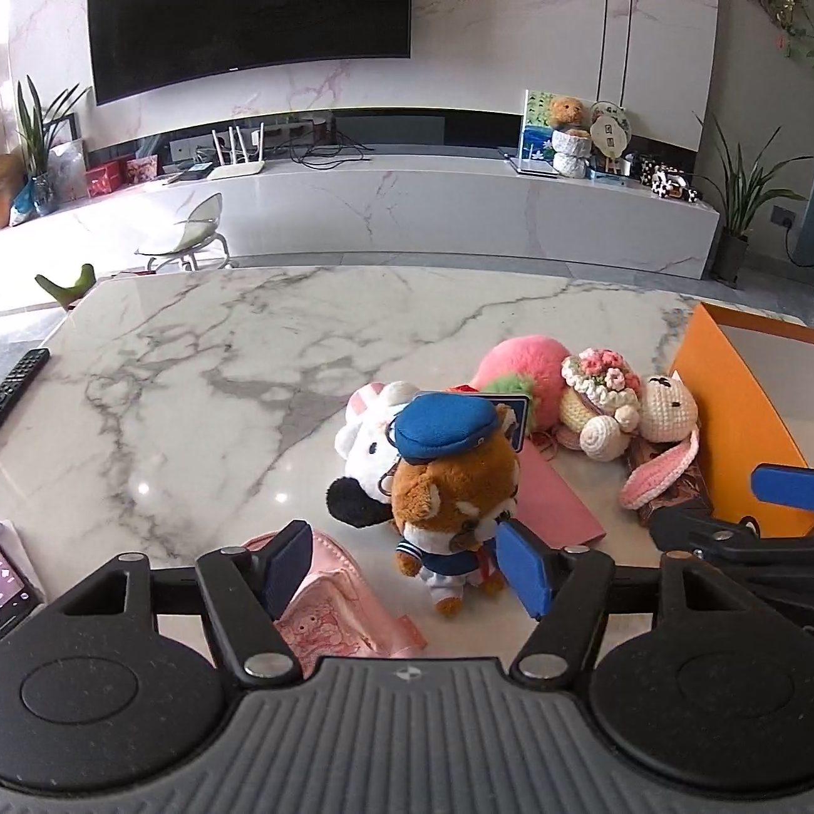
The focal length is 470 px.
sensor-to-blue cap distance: 8.0 inches
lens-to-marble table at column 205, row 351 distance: 18.0 inches
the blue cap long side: 1.9 inches
